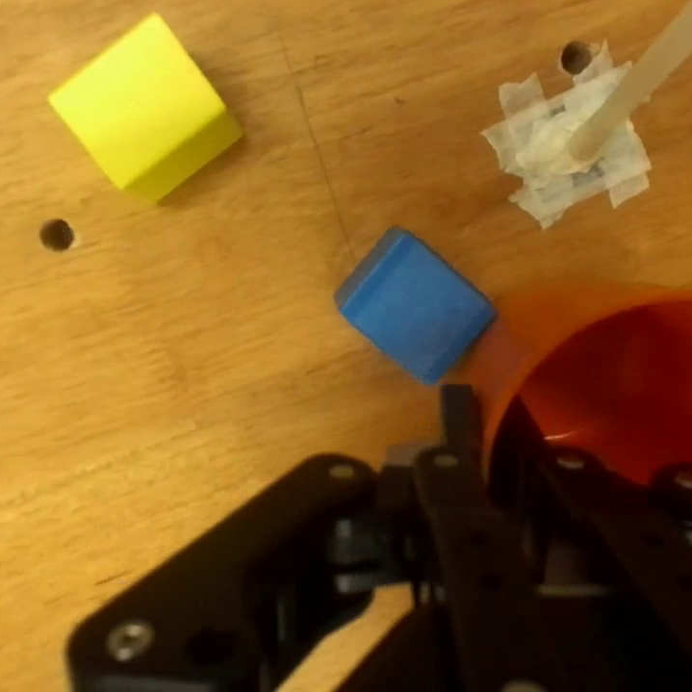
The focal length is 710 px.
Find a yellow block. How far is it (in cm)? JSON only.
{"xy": [140, 106], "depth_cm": 17.2}
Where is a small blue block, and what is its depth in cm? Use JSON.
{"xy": [410, 303], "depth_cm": 18.7}
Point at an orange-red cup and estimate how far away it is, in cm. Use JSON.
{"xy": [662, 375], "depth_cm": 21.1}
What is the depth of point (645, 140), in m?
0.212
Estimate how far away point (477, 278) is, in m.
0.217
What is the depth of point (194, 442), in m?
0.223
